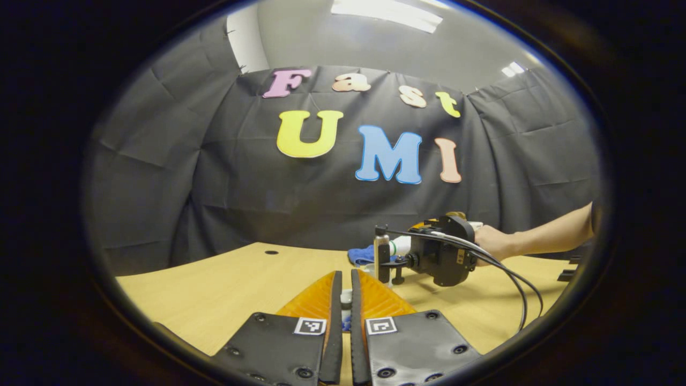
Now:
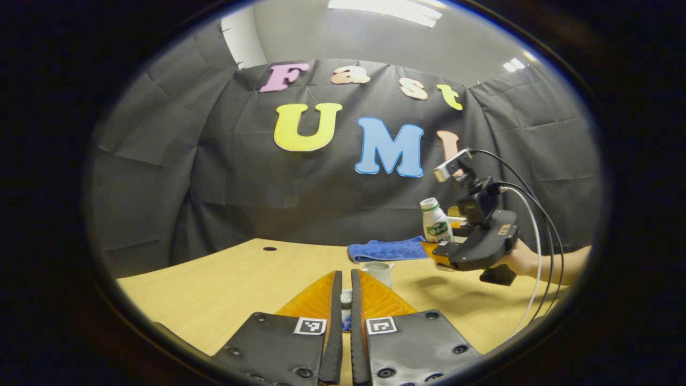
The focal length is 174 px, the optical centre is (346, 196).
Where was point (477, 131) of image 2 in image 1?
[474, 138]
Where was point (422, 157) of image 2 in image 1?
[420, 165]
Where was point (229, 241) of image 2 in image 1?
[230, 244]
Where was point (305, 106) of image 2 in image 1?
[307, 113]
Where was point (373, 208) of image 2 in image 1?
[372, 214]
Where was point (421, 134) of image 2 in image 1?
[419, 142]
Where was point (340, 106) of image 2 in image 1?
[341, 114]
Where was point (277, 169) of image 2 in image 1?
[279, 174]
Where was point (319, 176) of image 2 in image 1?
[320, 182]
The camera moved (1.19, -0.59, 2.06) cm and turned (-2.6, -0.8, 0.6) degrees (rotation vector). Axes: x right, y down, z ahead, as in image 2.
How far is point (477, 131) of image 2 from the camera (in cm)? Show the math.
In image 1: (474, 138)
Lens distortion: too large to triangulate
Depth ≈ 87.4 cm
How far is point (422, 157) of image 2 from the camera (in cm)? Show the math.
In image 1: (420, 165)
Lens distortion: too large to triangulate
Depth ≈ 81.5 cm
